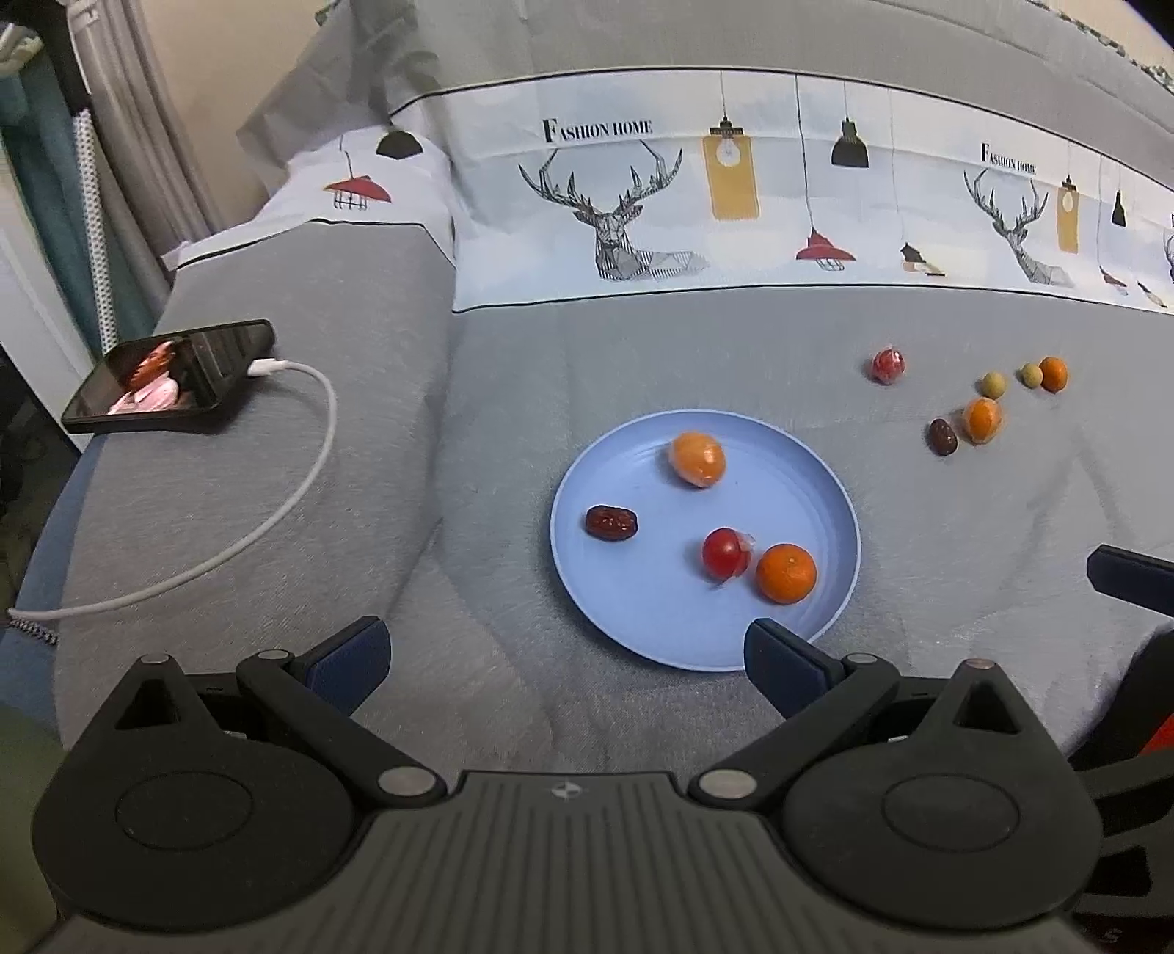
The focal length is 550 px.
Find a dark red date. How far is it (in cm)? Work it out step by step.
Position in the image: (610, 523)
Opposite edges: (583, 520), (638, 527)
Size in pixels = √((638 − 583)² + (527 − 520)²) = 55 px
Physical size ≈ 3.4 cm
Distance = focal length × physical size / size in pixels = 550 × 3.4 / 55 = 34.0 cm
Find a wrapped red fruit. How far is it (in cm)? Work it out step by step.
Position in the image: (724, 552)
Opposite edges: (727, 528), (727, 580)
Size in pixels = 580 − 528 = 52 px
Physical size ≈ 3.1 cm
Distance = focal length × physical size / size in pixels = 550 × 3.1 / 52 = 32.8 cm
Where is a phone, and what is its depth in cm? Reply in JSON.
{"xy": [169, 376], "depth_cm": 23.8}
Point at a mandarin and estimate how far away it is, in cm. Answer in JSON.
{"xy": [786, 573], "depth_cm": 29.7}
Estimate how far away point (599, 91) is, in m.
0.490
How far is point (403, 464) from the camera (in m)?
0.291
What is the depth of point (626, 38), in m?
0.450
